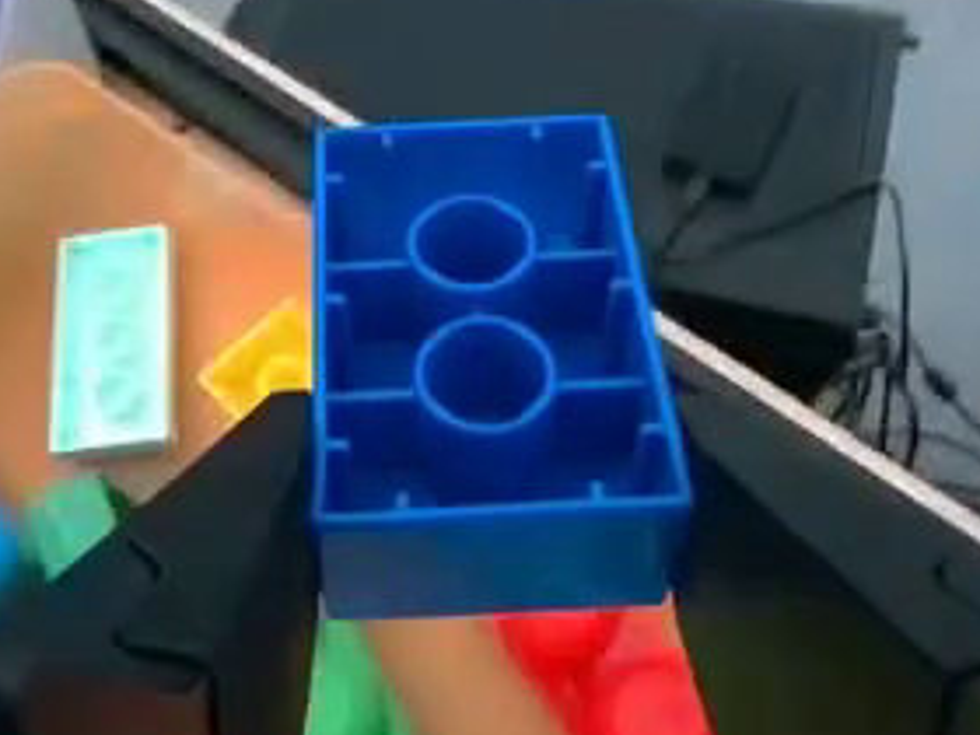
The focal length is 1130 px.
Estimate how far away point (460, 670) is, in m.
0.267
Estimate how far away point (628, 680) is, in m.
0.228
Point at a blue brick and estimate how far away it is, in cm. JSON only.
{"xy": [488, 365], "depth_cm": 10.1}
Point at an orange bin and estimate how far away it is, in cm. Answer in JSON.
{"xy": [15, 138], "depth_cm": 29.7}
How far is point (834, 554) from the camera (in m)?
0.072
